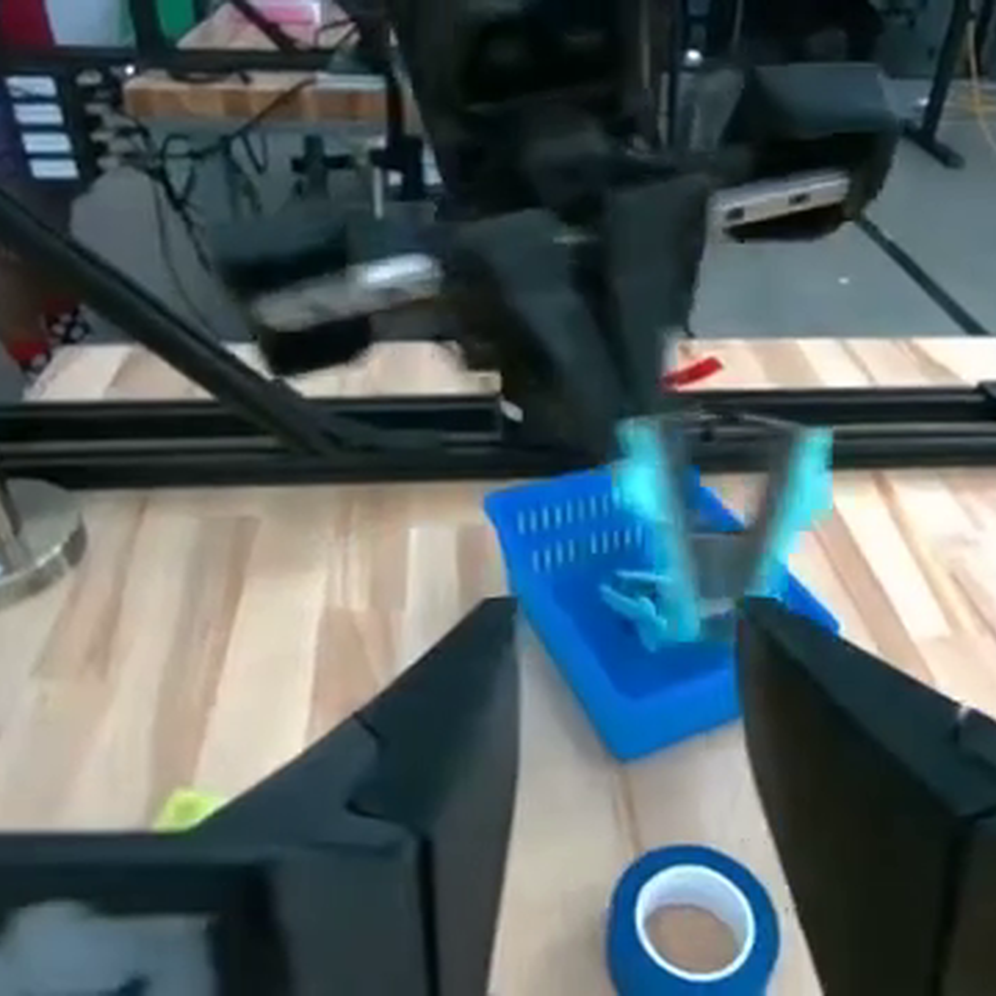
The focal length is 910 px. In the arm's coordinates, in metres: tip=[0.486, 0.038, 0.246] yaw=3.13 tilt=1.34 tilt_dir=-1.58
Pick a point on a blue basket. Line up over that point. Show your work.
Blue basket: pixel (623, 598)
Going straight down, the gripper lands: below the picture
Error right in the picture ~ 0.019 m
Error up in the picture ~ 0.269 m
Picture right, in the arm's axes = (cos(yaw), sin(yaw)) = (cos(3.13), sin(3.13)) = (-1.000, 0.012)
Picture up, in the arm's axes = (-sin(yaw), cos(yaw)) = (-0.012, -1.000)
Move = error right * picture right + error up * picture up = 0.019 * (-1.000, 0.012) + 0.269 * (-0.012, -1.000) = (-0.022, -0.269) m
Target = tip + move = (0.486, 0.038) + (-0.022, -0.269) = (0.464, -0.231) m
Distance to move = sqrt((-0.022)**2 + (-0.269)**2) = 0.270 m
Lined up before moving (within 0.02 m)? 0.270 >= 0.02, so no
